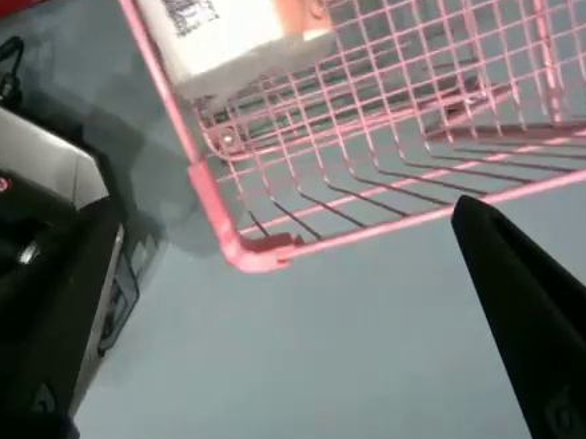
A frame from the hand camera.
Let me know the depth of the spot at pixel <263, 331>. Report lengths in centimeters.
108.5

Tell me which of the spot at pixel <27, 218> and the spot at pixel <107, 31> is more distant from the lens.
spot at pixel <107, 31>

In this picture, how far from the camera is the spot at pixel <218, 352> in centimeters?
109.4

